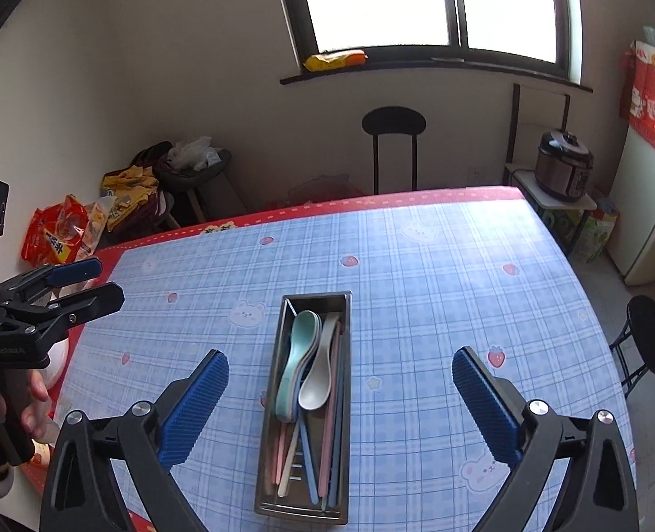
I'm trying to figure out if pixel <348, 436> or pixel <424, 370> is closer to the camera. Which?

pixel <348, 436>

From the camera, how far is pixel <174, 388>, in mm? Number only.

82

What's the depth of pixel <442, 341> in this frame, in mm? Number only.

327

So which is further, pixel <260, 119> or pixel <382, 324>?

pixel <260, 119>

